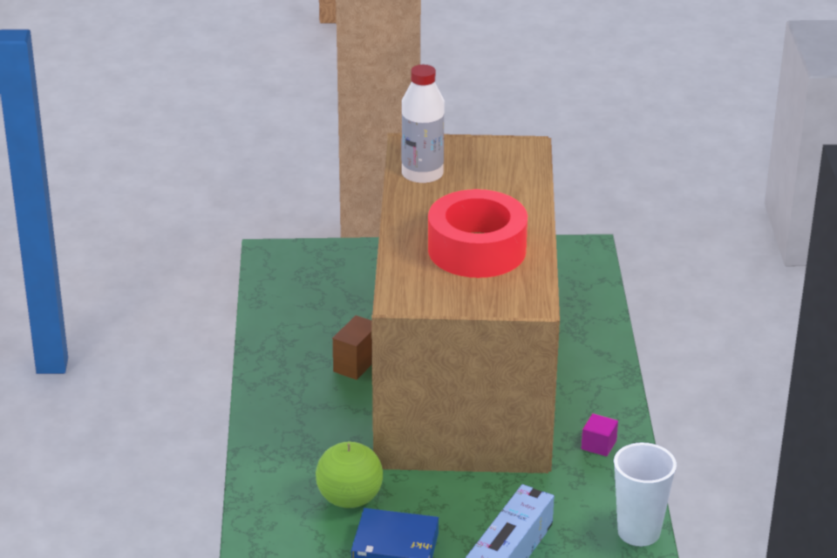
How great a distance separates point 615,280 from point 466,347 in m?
0.484

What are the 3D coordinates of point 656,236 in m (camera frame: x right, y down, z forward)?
(0.515, -0.092, 4.393)

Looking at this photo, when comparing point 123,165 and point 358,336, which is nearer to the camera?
point 358,336

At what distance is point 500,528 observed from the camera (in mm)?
2236

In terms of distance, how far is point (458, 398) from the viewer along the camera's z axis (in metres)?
2.325

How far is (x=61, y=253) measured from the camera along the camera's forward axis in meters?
4.328

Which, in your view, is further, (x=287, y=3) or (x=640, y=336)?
(x=287, y=3)

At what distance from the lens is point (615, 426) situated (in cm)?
241.2

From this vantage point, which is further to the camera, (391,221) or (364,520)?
(391,221)

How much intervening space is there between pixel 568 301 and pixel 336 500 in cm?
52.2

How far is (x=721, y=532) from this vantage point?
3607mm

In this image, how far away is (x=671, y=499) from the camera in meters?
3.681

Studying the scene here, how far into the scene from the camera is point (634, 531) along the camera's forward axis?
226.7 centimetres

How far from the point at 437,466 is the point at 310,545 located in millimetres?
194

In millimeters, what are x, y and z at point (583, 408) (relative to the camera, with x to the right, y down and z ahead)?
(203, 159, 2486)

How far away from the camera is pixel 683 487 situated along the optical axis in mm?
3707

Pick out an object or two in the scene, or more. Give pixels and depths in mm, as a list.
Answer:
- block (353,348): 2505 mm

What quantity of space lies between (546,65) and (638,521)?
2.883m
